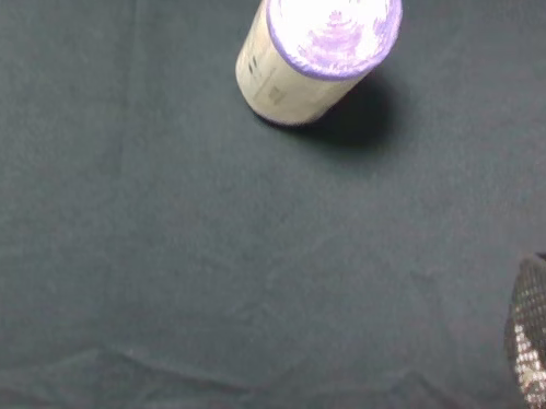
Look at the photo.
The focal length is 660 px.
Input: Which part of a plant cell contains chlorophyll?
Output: The chloroplast
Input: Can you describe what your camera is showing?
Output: A pale cylindrical container with a shiny purple top sits on a dark, slightly wrinkled cloth, and part of a silvery textured object shows at the right edge.
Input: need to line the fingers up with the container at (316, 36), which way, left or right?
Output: right
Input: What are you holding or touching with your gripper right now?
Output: I can't see anything being held or touched by my gripper.
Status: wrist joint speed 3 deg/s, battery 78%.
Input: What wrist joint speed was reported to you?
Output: The reported wrist joint speed is 3 deg/s.
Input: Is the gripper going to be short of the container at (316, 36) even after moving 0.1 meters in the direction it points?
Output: yes
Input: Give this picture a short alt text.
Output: Purple-topped cylinder on dark cloth
